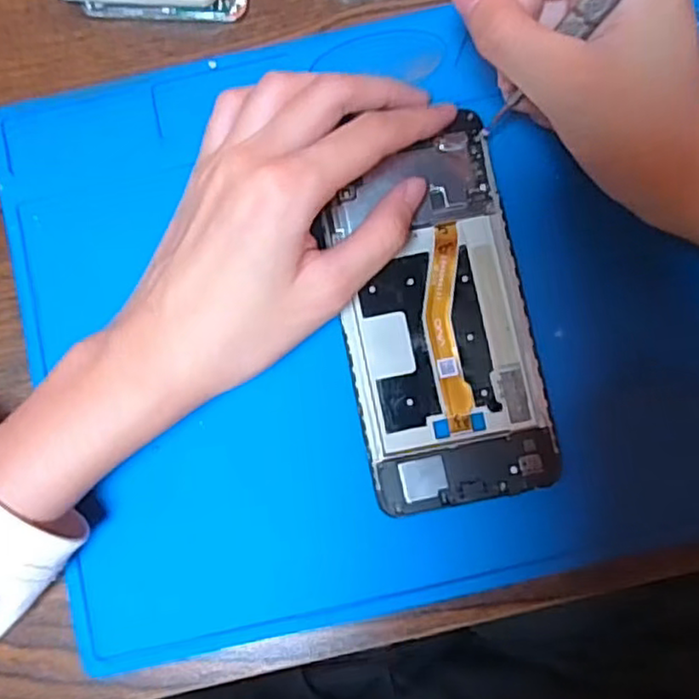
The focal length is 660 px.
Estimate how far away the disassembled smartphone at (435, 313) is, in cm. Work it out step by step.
Opposite edges: (393, 156), (474, 501)
Physical span parallel to the image plane ≈ 13.8 cm
Span in the image = sqrt((474 - 393)^2 + (501 - 156)^2) = 354 px
Distance = focal length * physical span / span in the image = 660 * 13.8 / 354 = 25.7 cm
